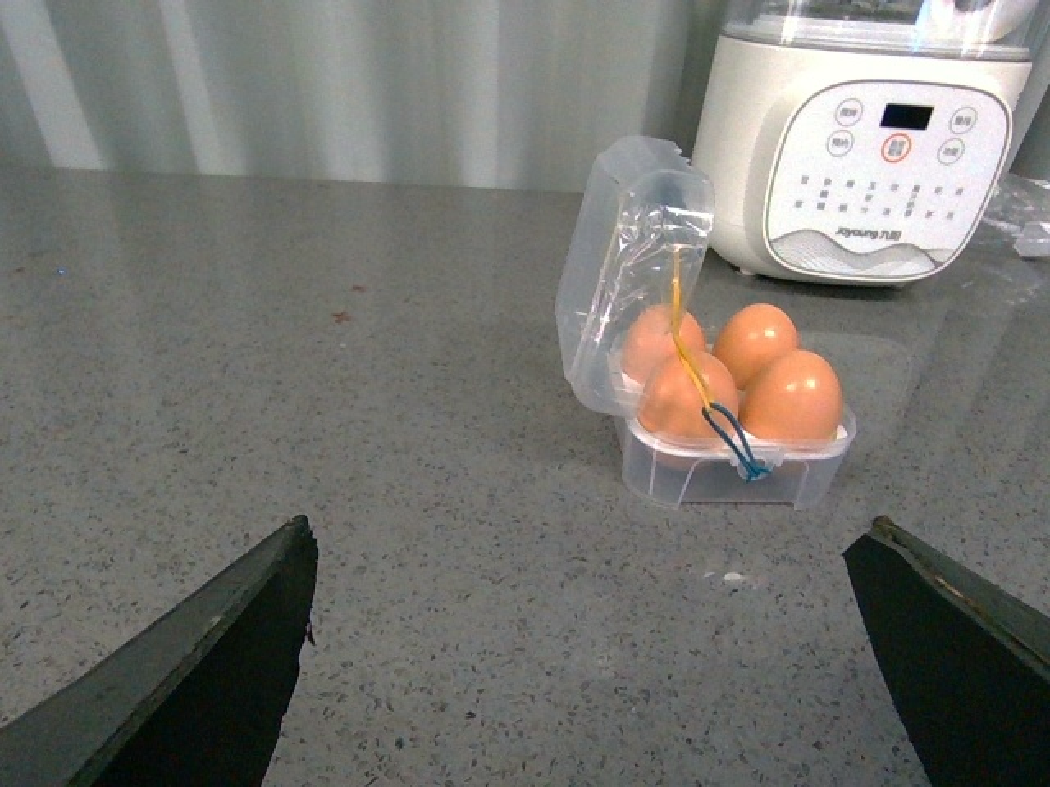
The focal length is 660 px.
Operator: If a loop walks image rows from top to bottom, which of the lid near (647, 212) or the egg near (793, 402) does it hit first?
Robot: the lid
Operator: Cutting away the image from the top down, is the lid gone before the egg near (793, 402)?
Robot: yes
